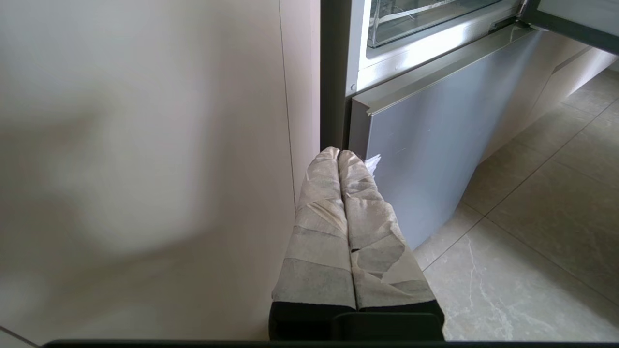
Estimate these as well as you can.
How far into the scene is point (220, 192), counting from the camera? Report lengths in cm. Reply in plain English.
The estimated depth of point (220, 192) from the camera is 50.1 centimeters.
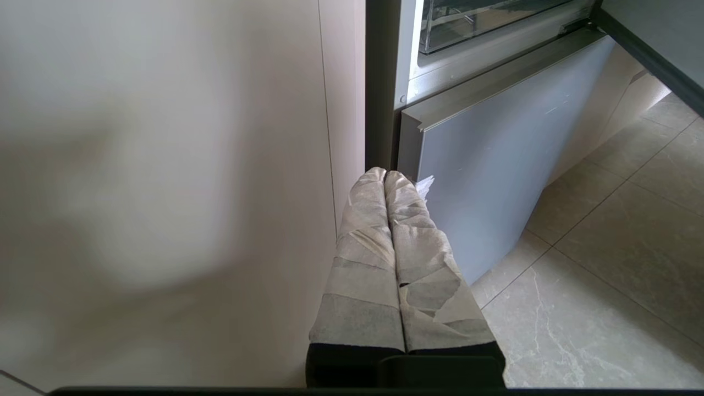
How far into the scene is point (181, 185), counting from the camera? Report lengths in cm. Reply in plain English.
The estimated depth of point (181, 185) from the camera is 40.2 centimeters.
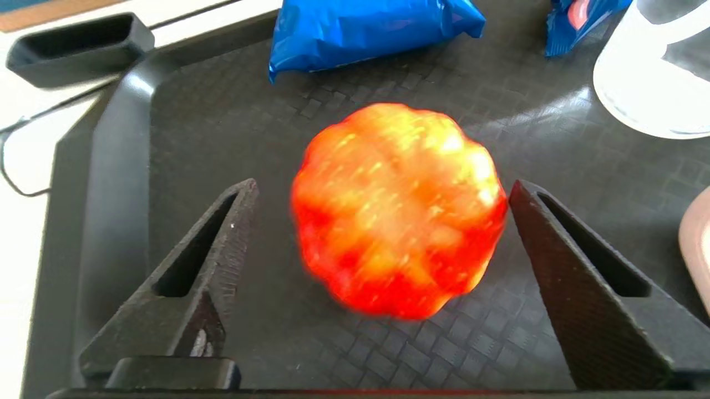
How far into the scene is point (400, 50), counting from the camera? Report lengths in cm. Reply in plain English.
The estimated depth of point (400, 50) from the camera is 25.6 centimeters.
